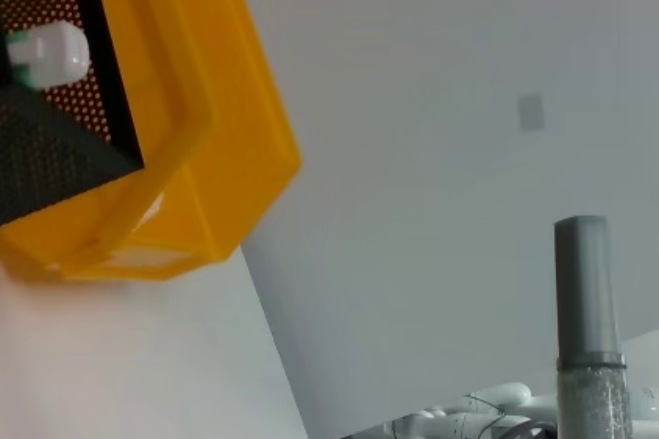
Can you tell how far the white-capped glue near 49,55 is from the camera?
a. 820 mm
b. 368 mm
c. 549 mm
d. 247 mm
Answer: d. 247 mm
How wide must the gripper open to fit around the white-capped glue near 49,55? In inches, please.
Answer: 0.8 in
